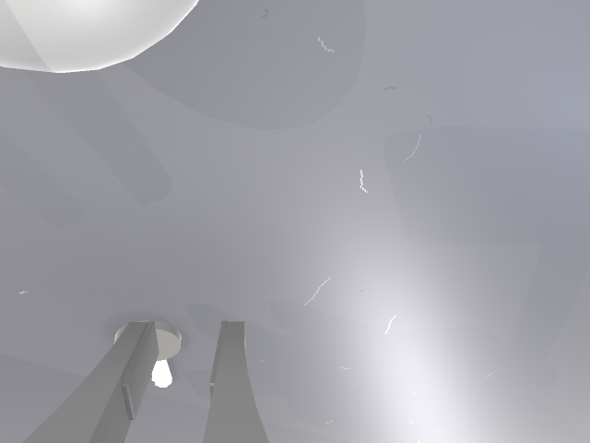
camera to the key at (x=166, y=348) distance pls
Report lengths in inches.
6.2 in

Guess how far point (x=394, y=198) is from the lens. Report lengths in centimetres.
12.6 cm

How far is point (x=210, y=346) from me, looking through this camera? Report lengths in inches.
6.6 in

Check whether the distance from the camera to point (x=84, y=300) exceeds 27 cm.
no

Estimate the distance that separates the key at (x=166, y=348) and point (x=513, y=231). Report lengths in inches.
5.1 in

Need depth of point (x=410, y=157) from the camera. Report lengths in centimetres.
11.6 cm

